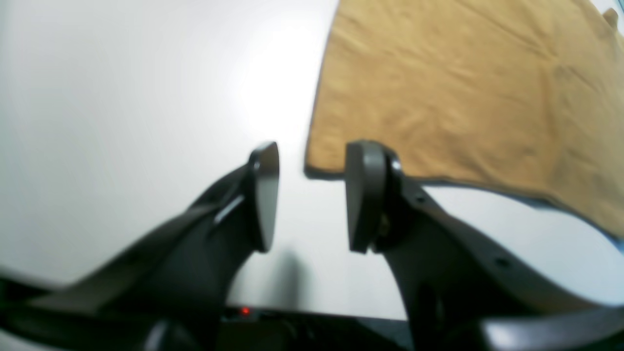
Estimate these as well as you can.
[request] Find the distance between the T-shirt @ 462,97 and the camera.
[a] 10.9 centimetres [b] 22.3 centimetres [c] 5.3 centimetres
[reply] b
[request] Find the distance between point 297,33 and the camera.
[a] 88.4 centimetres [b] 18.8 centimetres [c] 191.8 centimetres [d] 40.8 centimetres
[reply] b
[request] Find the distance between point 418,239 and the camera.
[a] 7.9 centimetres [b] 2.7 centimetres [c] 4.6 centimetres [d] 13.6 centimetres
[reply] a
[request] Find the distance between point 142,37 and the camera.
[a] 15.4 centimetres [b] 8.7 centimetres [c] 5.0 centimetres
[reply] a
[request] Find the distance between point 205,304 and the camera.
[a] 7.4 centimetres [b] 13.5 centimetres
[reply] a
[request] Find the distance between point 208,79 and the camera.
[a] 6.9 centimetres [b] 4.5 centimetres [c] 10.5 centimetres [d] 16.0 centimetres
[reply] d
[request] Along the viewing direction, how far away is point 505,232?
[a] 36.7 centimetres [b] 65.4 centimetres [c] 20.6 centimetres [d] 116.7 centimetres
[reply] c
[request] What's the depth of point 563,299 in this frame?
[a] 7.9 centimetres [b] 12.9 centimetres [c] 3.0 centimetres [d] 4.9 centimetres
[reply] d
